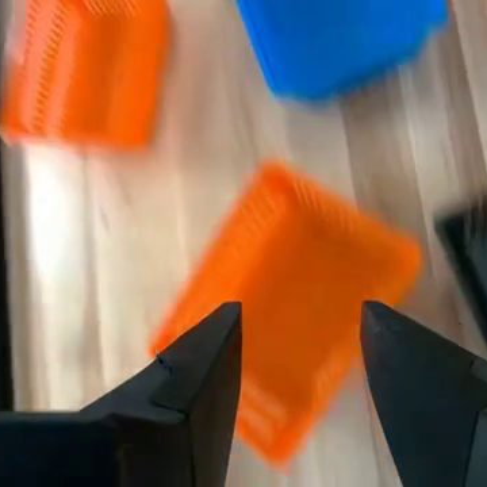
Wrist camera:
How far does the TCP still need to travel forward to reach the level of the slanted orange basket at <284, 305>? 191 mm
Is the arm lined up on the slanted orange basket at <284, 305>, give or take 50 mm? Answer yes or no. no
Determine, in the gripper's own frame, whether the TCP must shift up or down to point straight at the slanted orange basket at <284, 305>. down
